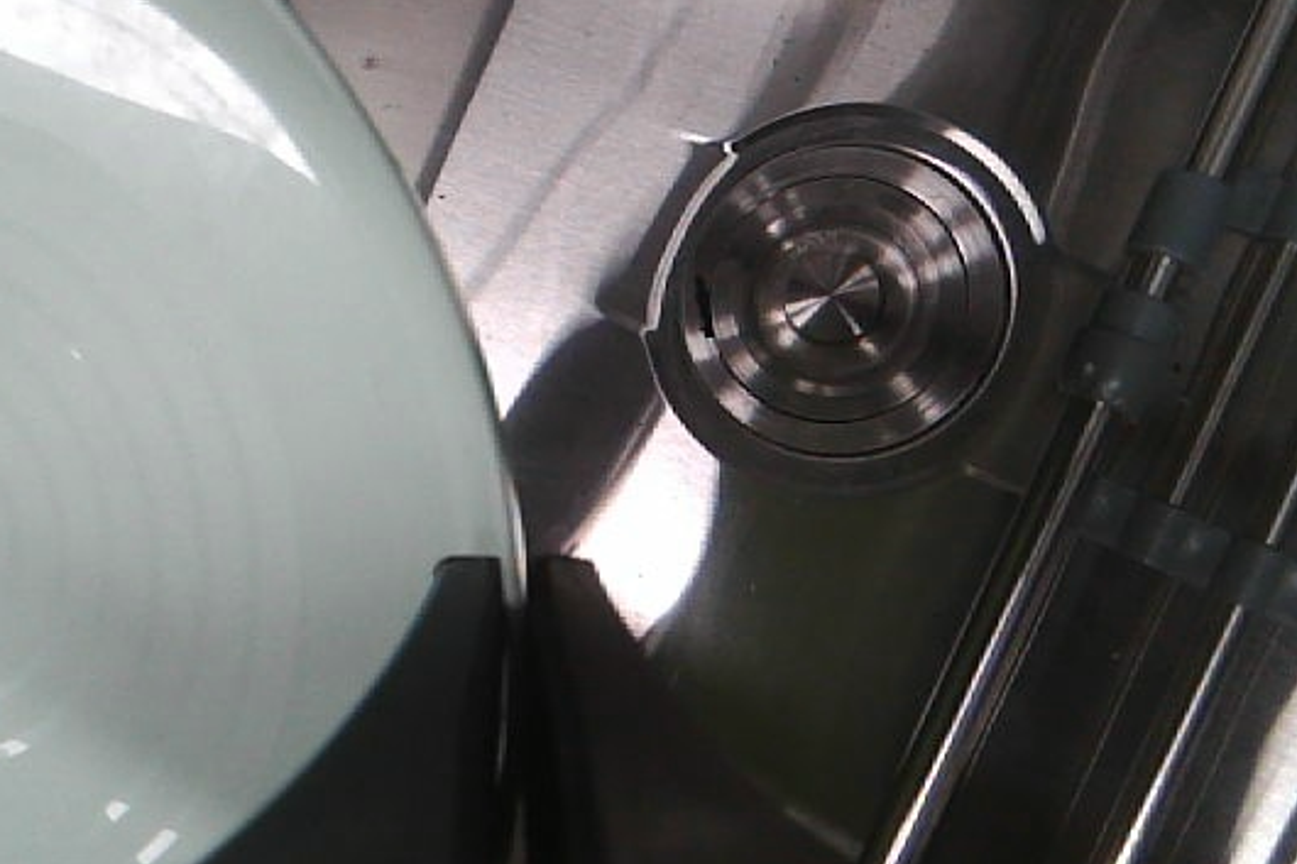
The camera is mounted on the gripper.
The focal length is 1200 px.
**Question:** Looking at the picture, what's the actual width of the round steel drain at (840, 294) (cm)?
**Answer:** 11.4 centimetres or so.

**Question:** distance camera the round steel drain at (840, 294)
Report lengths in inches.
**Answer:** About 16.0 inches.

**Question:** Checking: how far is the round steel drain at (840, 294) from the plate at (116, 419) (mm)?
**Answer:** It comes to 299 millimetres.

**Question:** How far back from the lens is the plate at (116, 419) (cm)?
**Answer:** The depth is 15.5 centimetres.

